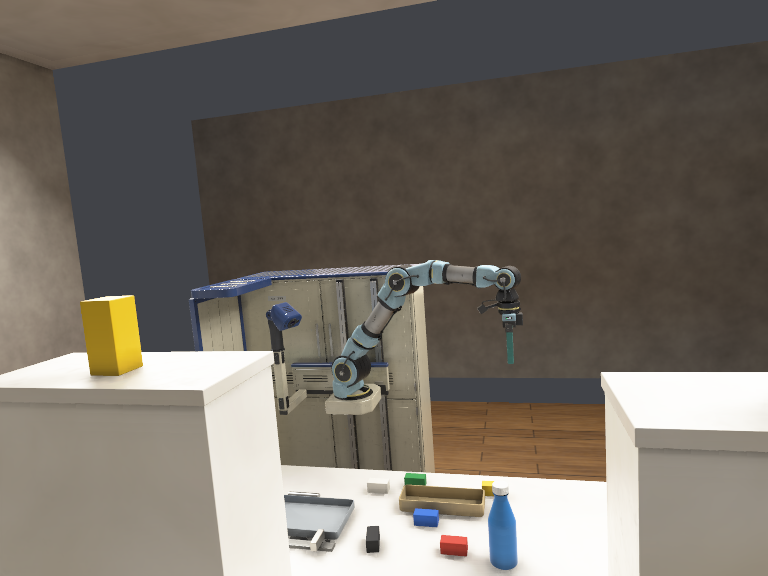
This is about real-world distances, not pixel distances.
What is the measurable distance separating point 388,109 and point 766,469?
5029 millimetres

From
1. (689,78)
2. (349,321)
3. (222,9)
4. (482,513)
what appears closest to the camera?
(482,513)

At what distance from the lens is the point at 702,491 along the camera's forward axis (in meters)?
0.59

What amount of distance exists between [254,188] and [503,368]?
3354 mm

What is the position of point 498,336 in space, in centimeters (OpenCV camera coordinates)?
(118.5, 50.2, 518.9)

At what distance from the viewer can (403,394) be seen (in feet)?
6.60

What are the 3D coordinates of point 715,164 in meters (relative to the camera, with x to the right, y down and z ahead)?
(2.989, -1.114, 4.522)

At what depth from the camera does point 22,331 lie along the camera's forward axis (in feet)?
11.46

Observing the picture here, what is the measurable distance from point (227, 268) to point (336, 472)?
466.2cm

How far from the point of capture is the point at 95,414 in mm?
796

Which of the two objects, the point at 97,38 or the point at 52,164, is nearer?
the point at 97,38

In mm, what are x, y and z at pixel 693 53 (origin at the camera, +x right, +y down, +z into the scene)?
(2747, -2081, 4450)

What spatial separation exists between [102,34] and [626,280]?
4.71 meters

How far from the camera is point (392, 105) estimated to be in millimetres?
5139

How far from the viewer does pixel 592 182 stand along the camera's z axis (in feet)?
15.70

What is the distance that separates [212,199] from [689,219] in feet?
16.21

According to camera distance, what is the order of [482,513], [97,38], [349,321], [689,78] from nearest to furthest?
[482,513] → [349,321] → [97,38] → [689,78]

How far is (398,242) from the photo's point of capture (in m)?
5.31

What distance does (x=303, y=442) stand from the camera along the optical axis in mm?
2151

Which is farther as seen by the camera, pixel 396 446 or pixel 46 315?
pixel 46 315

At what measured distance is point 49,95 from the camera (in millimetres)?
3774

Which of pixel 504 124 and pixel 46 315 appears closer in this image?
pixel 46 315

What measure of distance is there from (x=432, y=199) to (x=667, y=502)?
471.2cm
